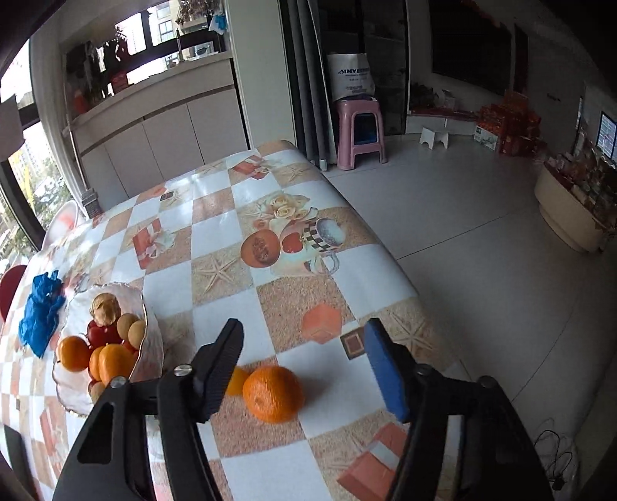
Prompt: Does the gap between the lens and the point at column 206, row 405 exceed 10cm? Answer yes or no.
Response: no

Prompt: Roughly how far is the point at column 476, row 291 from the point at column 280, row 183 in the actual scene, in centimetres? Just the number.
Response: 91.6

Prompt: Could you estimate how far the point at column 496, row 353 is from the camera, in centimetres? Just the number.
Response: 60.6

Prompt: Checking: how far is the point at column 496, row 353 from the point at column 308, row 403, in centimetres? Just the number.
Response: 88.1

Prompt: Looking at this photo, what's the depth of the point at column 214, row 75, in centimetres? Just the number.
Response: 92.7

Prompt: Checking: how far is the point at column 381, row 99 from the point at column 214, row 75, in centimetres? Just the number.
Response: 129.4

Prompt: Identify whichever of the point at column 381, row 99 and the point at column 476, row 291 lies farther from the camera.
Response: point at column 381, row 99

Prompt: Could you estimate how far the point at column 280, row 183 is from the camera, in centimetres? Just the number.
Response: 30.6

